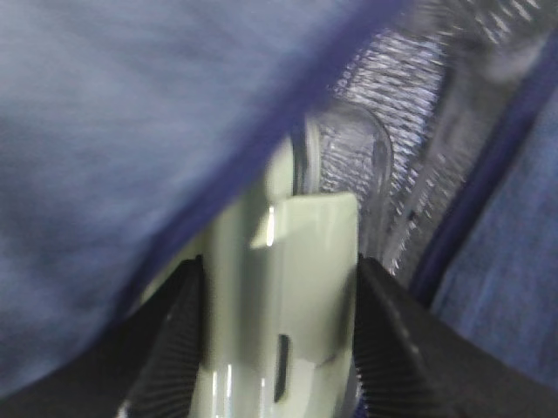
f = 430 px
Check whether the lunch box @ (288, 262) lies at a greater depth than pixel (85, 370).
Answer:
Yes.
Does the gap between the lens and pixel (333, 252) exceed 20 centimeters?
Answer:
No.
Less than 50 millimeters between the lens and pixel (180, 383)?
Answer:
No.
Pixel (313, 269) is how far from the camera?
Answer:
Pixel (313, 269) sits about 9.7 centimeters away.
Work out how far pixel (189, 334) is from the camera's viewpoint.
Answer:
9.4 centimeters or so.
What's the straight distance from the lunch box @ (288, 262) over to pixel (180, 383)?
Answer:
Roughly 3.3 centimeters.
